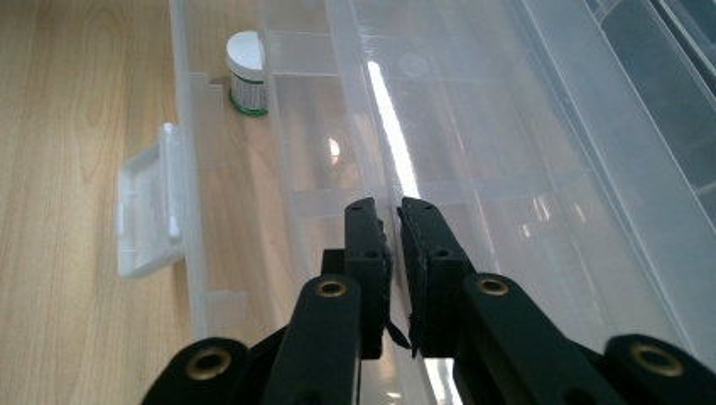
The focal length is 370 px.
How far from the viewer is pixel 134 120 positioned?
0.286m

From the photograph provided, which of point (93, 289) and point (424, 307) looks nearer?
point (424, 307)

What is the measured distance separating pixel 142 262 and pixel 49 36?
0.802ft

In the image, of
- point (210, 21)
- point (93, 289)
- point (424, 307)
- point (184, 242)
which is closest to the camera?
point (424, 307)

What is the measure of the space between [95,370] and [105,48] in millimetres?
253

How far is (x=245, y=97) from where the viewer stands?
0.303 m

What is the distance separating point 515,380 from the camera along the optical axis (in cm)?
5.2

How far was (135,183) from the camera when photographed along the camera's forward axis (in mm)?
207

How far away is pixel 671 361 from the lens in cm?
5.5

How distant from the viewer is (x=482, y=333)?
63 mm

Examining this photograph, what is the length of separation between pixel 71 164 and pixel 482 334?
0.302m

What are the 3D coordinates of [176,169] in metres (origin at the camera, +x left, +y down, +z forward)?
(0.088, -0.016, 0.178)

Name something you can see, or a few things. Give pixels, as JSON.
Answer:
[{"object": "clear box", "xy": [397, 159]}]

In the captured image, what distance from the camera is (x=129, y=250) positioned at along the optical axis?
19.4 centimetres

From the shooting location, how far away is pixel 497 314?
64 millimetres

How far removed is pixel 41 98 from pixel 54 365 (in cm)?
19.3

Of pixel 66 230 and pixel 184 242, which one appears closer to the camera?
pixel 184 242

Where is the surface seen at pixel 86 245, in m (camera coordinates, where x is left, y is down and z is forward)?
(0.178, 0.028, 0.240)
